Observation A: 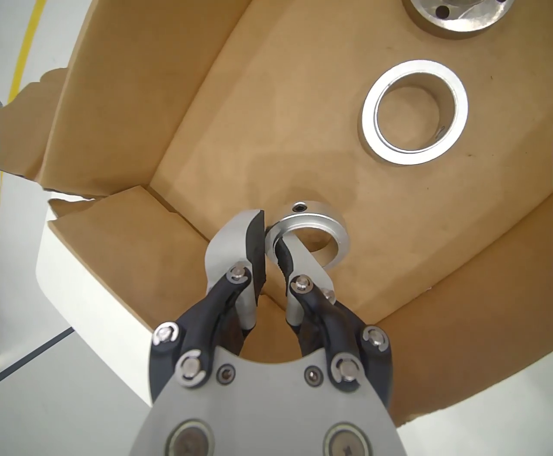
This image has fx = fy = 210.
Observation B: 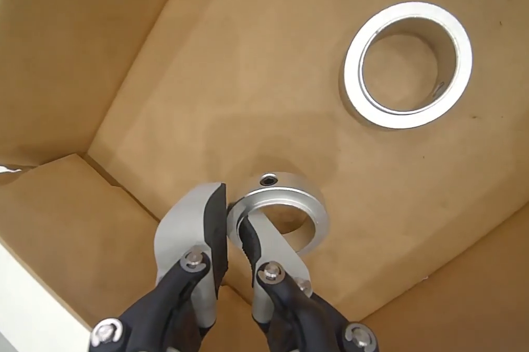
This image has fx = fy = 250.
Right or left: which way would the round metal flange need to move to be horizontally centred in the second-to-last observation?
left

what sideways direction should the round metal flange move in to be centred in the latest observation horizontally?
left

